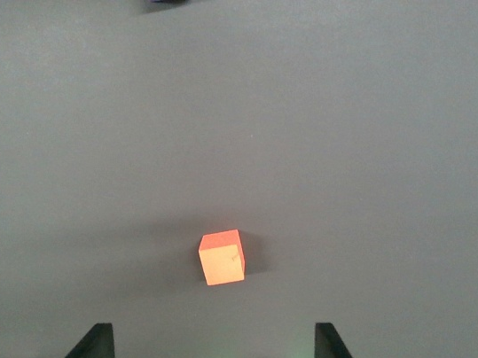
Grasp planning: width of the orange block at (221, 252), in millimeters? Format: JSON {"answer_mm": 64}
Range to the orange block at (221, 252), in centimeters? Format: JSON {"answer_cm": 52.6}
